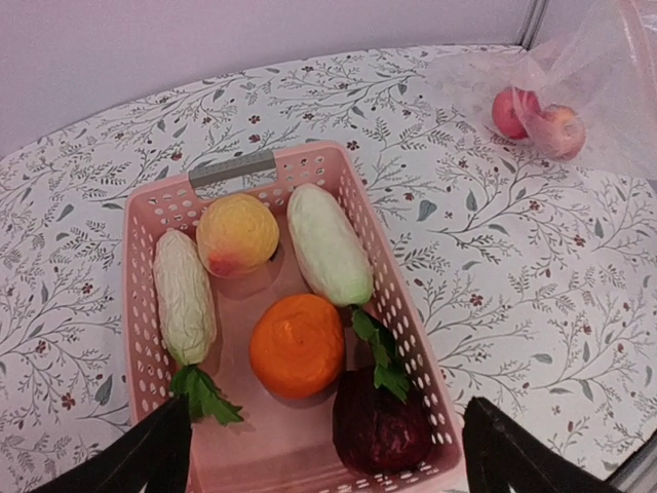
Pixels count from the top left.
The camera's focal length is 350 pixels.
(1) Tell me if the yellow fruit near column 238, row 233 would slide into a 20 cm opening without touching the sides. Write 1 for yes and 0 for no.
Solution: 1
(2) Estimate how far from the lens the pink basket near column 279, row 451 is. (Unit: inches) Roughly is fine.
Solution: around 10 in
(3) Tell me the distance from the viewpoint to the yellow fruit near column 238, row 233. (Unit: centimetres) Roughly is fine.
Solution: around 28 cm
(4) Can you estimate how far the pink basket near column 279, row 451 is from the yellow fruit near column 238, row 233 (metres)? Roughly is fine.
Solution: around 0.18 m
